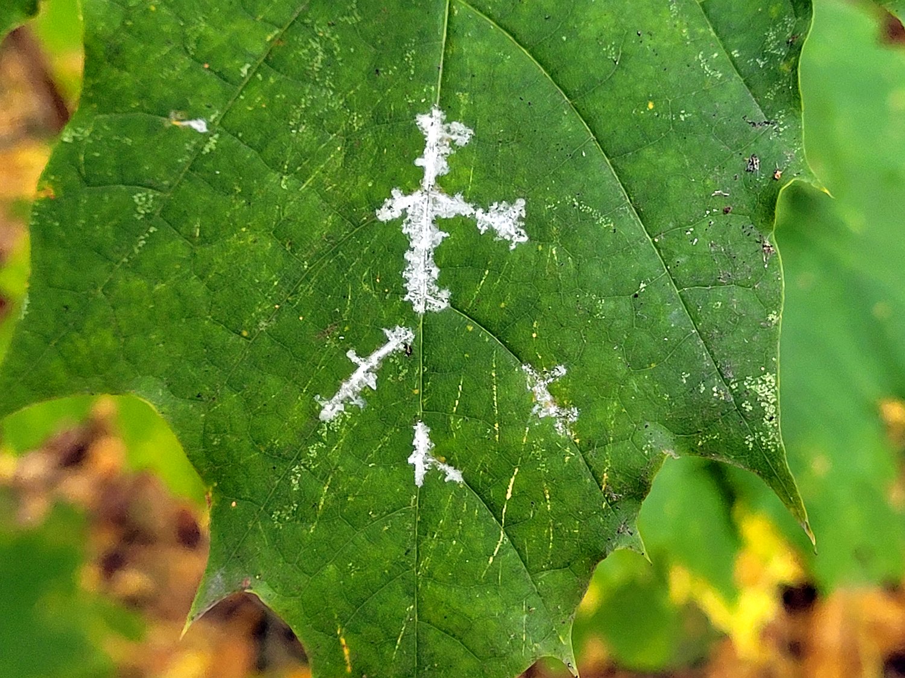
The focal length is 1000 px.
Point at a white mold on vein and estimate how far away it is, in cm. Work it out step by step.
Location: (443, 209)
Opposite edges: (432, 310), (444, 115)
Apparent size = sqrt((444 - 432)**2 + (310 - 115)**2) = 195 px
Physical size ~ 2.8 cm
Depth = focal length * physical size / apparent size = 1000 * 2.8 / 195 = 14.4 cm
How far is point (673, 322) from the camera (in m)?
0.14
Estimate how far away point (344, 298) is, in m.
0.14
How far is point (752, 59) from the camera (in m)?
0.14
